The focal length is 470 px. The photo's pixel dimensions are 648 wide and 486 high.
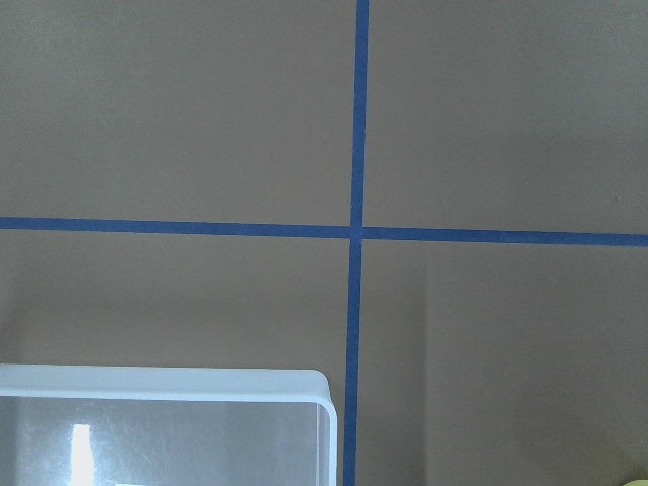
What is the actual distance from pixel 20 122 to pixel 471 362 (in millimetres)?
419

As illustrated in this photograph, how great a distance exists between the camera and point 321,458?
14.70 inches

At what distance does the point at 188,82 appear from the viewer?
0.387m

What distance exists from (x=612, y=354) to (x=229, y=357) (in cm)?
30.4

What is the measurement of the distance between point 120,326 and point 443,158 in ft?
0.969

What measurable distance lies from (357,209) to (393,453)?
197 mm

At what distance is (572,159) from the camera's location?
1.228 ft

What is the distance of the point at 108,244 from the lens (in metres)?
0.387

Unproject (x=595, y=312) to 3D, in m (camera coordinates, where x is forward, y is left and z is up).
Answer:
(0.371, -0.214, -0.053)

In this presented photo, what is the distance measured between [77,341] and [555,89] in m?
0.437

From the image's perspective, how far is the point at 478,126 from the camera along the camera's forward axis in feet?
1.239

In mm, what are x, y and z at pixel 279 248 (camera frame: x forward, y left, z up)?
(382, 36, -2)

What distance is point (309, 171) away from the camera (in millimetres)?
382

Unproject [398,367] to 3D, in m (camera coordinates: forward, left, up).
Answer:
(0.376, -0.059, -0.097)

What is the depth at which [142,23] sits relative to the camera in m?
0.390

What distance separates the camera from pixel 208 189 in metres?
0.385

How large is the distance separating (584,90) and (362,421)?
0.318 m

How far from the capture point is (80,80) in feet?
1.281
